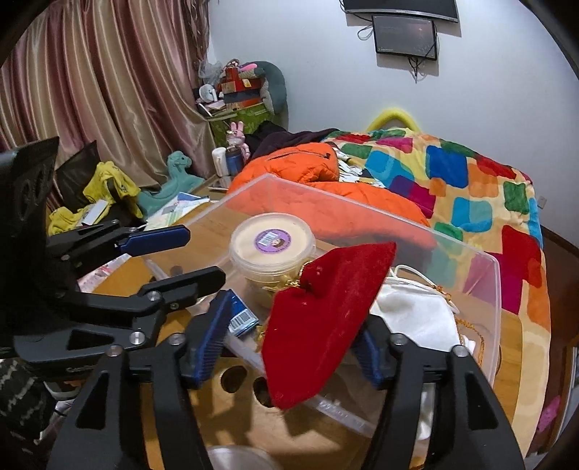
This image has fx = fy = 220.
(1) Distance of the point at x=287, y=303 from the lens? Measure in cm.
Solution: I'd say 11.9 cm.
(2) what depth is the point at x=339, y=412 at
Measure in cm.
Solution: 7.5 cm or so.
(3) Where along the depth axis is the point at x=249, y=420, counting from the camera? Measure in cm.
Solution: 12.6 cm.
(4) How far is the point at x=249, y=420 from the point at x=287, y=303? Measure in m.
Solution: Somewhere around 0.105 m.
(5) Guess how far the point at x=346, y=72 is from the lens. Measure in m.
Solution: 1.192 m, roughly.
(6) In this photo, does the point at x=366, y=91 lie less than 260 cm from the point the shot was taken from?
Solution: yes
